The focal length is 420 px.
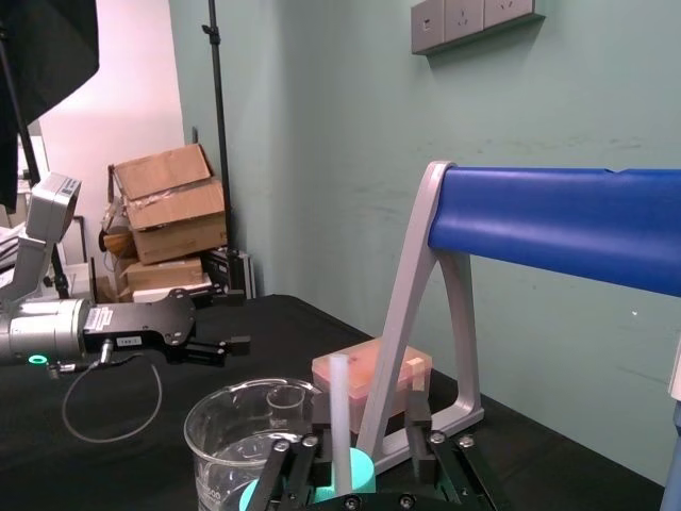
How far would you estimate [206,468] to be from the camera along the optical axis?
231mm

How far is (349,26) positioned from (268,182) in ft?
2.216

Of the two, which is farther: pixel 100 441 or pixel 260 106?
pixel 260 106

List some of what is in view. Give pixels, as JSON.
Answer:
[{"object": "rod", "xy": [341, 415]}]

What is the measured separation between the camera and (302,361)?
1.957ft

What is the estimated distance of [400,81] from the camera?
2.988 ft

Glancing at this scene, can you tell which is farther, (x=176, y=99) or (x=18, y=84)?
(x=176, y=99)

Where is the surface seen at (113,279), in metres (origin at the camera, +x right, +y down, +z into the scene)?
(-1.304, 0.097, 2.348)

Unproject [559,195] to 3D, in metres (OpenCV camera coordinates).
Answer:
(0.141, -0.044, 0.274)

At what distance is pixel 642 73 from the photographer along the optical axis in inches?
21.41

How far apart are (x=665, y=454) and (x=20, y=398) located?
861 mm

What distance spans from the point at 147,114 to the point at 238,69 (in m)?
0.992

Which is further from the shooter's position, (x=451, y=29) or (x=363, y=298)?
(x=363, y=298)

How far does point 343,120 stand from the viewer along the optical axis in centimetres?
111.3

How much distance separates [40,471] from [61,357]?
0.114 m

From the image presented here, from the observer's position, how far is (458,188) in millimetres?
339

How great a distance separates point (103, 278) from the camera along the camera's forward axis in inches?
91.24

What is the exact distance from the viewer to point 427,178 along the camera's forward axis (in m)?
0.360
